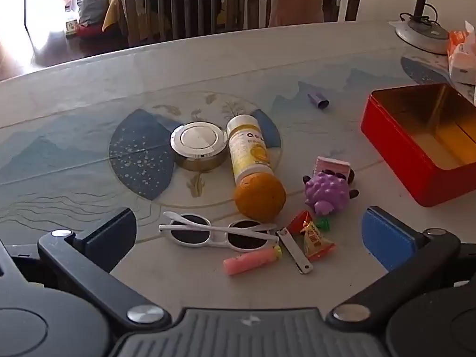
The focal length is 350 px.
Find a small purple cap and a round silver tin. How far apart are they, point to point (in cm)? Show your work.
Small purple cap: pixel (319, 100), depth ≈ 55.4 cm
Round silver tin: pixel (200, 146), depth ≈ 43.9 cm
Offset in the image plane ≈ 18.6 cm
Depth offset = 55.4 − 43.9 = 11.5 cm
Total distance = √(offset in the image plane² + depth offset²) = √(18.6² + 11.5²) = 21.9 cm
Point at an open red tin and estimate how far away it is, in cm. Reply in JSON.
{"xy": [439, 137], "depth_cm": 52.4}
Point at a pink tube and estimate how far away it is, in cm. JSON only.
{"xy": [252, 260], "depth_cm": 32.7}
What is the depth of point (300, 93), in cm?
59.4
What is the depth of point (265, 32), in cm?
79.1
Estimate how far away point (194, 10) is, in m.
1.349
